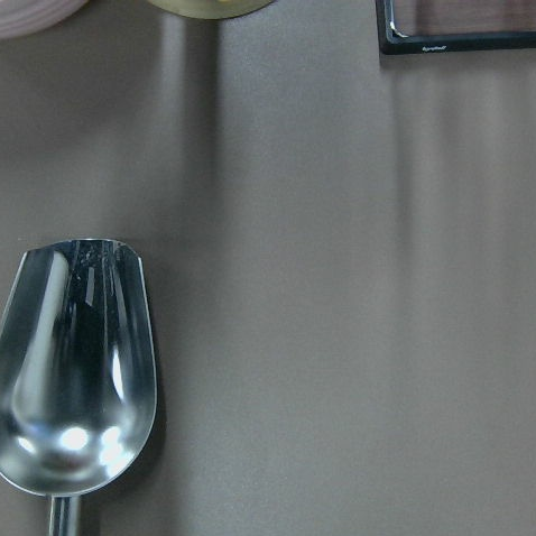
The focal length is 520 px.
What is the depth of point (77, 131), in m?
0.333
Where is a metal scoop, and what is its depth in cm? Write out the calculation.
Position in the image: (67, 406)
Endpoints: (45, 495), (109, 240)
Size in the image = √((109 − 45)² + (495 − 240)²) = 263 px
True size ≈ 14.7 cm
Distance = focal length × true size ÷ size in the image = 520 × 14.7 ÷ 263 = 29.1 cm
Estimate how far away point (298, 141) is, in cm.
34.0
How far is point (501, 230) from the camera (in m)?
0.345
